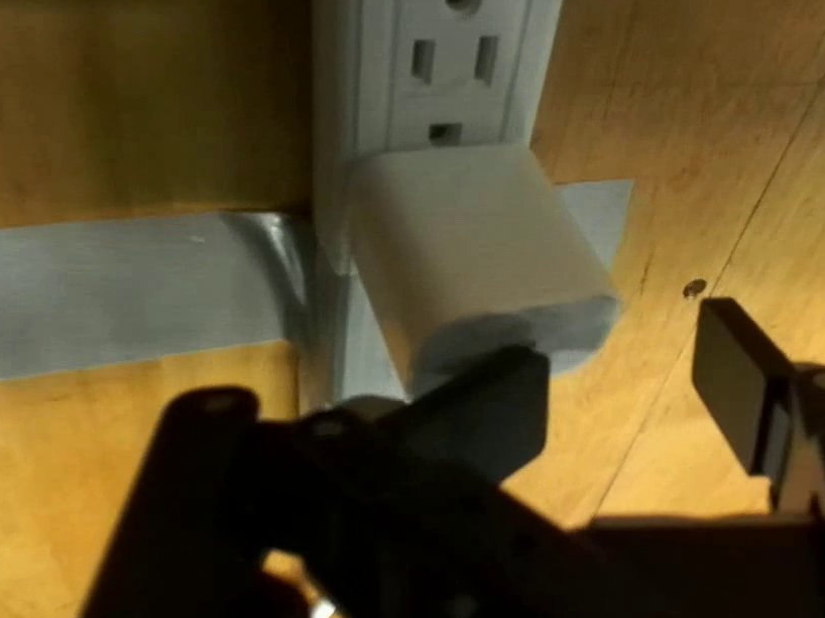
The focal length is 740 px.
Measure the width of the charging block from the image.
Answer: Maybe 45 mm.
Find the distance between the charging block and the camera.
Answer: The depth is 138 mm.
